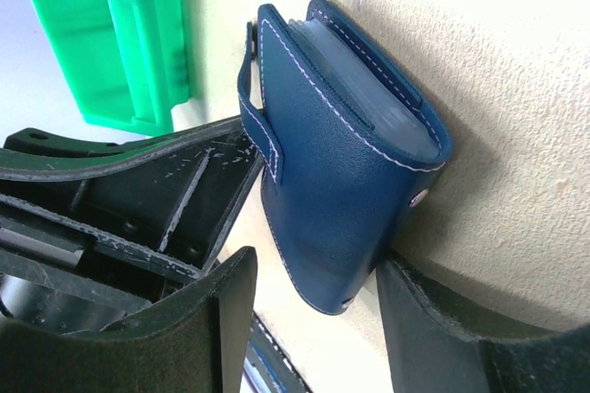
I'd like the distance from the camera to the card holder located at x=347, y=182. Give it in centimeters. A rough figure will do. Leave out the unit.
11
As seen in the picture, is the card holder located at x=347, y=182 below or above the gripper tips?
above
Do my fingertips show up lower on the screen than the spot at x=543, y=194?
yes
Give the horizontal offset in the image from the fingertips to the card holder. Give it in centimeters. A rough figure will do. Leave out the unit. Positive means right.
+1
